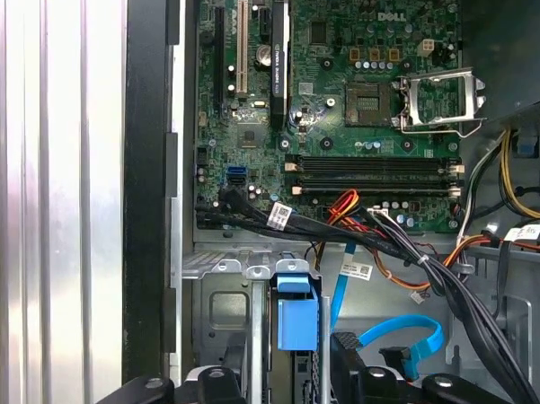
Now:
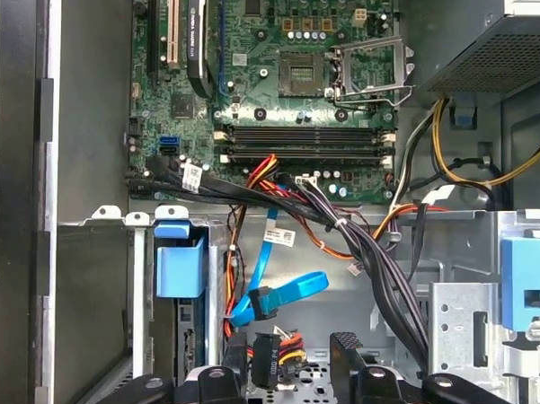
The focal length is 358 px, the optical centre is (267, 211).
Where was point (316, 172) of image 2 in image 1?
[385, 203]
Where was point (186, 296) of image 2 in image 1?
[306, 349]
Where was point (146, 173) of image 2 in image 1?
[216, 204]
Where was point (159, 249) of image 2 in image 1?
[279, 302]
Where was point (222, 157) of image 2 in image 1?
[294, 189]
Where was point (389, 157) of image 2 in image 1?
[460, 189]
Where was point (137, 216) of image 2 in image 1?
[257, 270]
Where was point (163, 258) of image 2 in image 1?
[283, 311]
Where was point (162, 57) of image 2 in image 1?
[230, 87]
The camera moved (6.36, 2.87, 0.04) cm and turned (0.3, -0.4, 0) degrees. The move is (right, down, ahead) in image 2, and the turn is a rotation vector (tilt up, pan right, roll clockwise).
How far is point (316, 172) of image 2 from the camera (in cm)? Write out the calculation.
Same point in image 1: (385, 203)
Lens distortion: small
Without the rotation = (385, 203) rotated by (-0.3, 0.4, 0) degrees = (388, 205)
Parallax in x = 388 - 316 = 72 px
Pixels from centre = 388 - 267 = 121 px
Depth = (focal length * move right - pixels from centre * move ahead) / parallax = (358 * 6.36 - 121 * 0.04) / 72 = (2276.88 - 4.84) / 72 = 2272.04 / 72 = 31.6 cm
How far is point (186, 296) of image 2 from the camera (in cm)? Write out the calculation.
Same point in image 1: (306, 349)
Lens distortion: small
Without the rotation = (306, 349) rotated by (-0.3, 0.4, 0) degrees = (309, 351)
Parallax in x = 309 - 186 = 123 px
Pixels from centre = 309 - 267 = 42 px
Depth = (focal length * move right - pixels from centre * move ahead) / parallax = (358 * 6.36 - 42 * 0.04) / 123 = (2276.88 - 1.68) / 123 = 2275.2 / 123 = 18.5 cm
